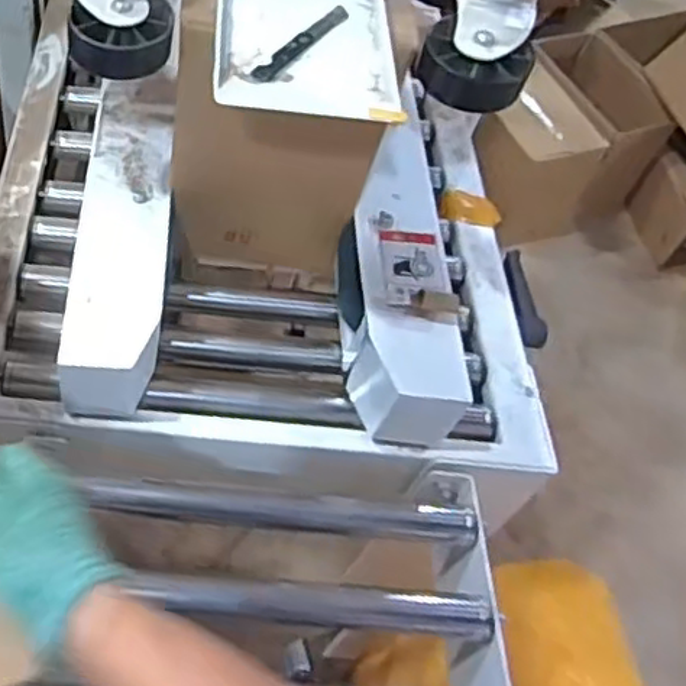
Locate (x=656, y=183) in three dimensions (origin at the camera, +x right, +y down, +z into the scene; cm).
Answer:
(74.1, -40.6, 218.6)

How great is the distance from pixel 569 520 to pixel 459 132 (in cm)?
108.0

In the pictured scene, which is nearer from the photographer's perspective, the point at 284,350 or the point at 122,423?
the point at 122,423

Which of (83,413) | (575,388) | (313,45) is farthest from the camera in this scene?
(575,388)

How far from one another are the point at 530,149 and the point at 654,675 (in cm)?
101.8

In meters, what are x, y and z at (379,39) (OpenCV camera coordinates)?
(0.027, -0.220, 0.593)

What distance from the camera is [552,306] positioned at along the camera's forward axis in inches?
81.60

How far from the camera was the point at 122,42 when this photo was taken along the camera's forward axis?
566 mm

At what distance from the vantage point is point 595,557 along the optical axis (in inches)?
72.78

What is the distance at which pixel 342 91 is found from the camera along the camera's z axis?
0.553 m

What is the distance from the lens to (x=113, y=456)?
71.6cm

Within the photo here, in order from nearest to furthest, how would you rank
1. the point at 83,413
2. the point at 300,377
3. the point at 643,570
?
the point at 83,413, the point at 300,377, the point at 643,570

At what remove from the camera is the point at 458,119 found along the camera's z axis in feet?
3.411

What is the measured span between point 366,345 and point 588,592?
471 millimetres

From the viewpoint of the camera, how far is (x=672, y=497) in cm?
185.9

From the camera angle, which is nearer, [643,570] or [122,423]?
[122,423]

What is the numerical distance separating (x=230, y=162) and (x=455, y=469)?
329 millimetres

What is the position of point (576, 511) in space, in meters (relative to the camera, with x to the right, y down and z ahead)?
(0.442, 0.315, 1.881)

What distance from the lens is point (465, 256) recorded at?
92.2 cm

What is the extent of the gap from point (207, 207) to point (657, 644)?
55.94 inches

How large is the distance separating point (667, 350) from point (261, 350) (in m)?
1.575

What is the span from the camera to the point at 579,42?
7.269 feet

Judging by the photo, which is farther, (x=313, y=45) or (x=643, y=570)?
(x=643, y=570)
